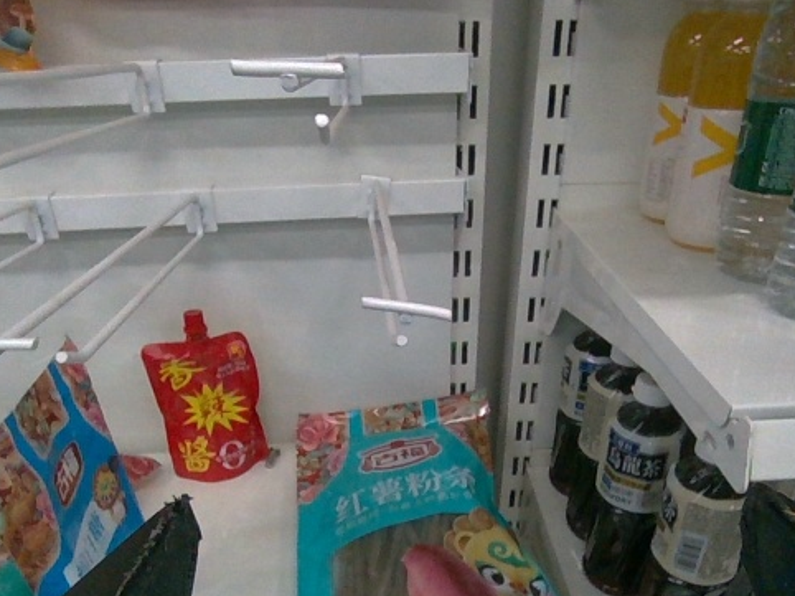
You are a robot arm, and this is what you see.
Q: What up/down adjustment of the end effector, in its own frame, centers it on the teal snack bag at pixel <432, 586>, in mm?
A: down by 297 mm
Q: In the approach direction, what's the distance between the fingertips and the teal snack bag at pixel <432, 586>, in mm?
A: 259 mm
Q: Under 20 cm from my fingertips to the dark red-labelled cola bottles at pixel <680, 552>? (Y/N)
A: N
